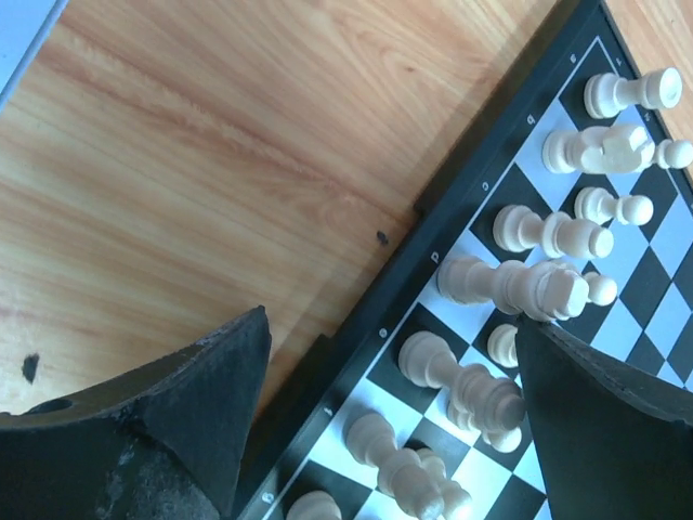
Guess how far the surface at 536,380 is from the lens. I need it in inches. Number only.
4.8
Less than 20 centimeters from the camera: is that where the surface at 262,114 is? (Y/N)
Y
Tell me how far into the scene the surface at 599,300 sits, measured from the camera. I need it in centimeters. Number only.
16.4
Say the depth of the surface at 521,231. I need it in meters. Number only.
0.160
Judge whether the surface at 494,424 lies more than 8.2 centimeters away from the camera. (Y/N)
Y
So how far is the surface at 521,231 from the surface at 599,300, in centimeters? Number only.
4.1
